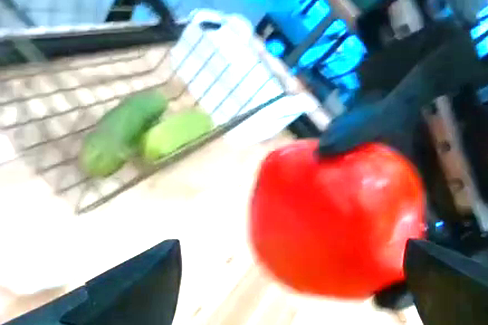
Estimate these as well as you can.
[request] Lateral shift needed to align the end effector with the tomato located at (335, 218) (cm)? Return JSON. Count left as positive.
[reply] {"left_cm": -1.9}
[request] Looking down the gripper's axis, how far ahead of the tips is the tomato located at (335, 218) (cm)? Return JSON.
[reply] {"result_cm": 3.1}
